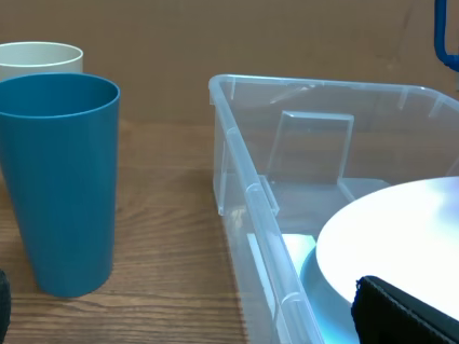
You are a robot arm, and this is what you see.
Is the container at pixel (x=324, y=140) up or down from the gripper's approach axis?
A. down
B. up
A.

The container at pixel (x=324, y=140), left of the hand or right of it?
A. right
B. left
A.

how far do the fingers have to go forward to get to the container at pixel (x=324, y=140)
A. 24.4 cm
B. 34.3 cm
B.

